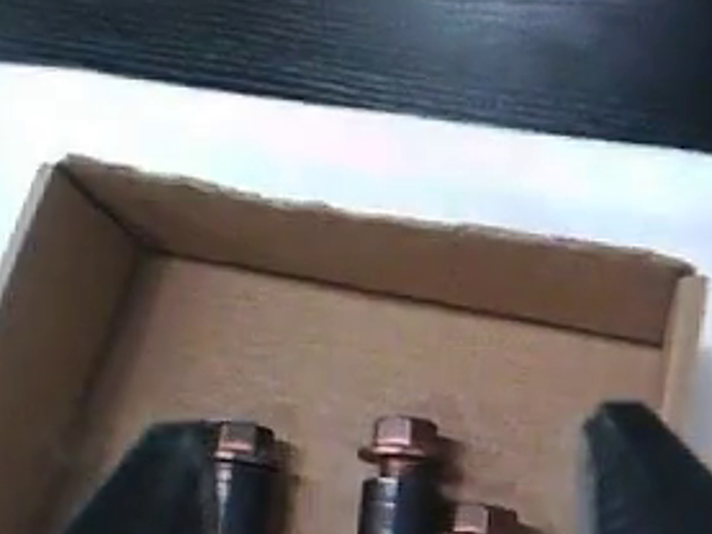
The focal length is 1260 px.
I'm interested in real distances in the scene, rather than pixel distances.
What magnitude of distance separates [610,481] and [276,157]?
0.22 meters

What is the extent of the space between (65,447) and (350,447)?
0.07 m

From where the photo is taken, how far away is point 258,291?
1.008 ft

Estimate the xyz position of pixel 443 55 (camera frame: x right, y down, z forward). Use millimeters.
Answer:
(23, -55, 325)

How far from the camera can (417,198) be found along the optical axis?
0.31 m

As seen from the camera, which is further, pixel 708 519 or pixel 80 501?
pixel 80 501

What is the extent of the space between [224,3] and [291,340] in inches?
3.92

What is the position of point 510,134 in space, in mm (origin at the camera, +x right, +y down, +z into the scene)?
(39, -33, 314)

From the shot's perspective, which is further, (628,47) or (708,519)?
(628,47)

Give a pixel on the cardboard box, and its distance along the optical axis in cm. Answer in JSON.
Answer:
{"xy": [386, 260], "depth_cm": 27.7}

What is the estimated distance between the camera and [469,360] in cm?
29.5

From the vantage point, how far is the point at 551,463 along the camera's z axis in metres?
0.29

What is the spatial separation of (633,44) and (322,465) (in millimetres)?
131

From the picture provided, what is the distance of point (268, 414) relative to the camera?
0.976ft

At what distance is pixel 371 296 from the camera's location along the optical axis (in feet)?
0.99

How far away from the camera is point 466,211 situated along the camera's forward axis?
30.9 cm

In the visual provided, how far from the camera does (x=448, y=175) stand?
313 mm

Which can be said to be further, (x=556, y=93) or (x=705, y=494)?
(x=556, y=93)
